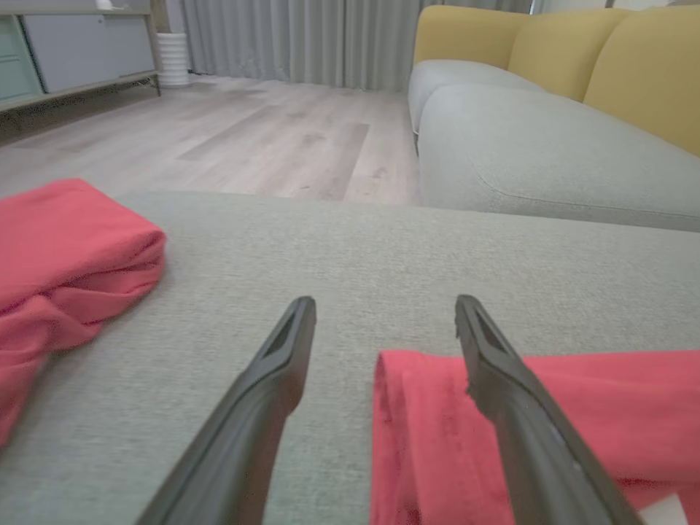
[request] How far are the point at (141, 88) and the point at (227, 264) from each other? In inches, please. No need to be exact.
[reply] Roughly 123 inches
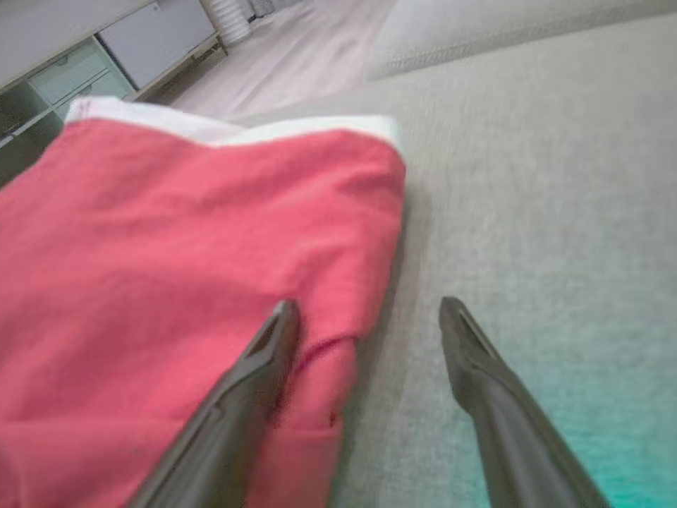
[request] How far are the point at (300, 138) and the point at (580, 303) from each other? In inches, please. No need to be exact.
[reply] Roughly 4 inches
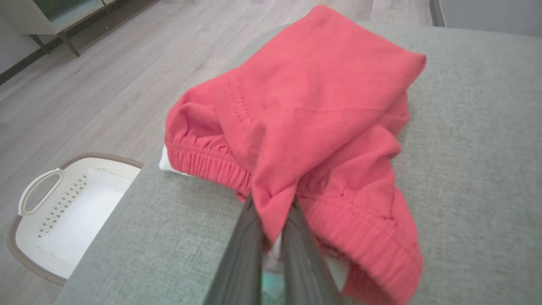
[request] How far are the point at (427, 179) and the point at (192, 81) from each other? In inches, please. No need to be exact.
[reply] Roughly 36 inches
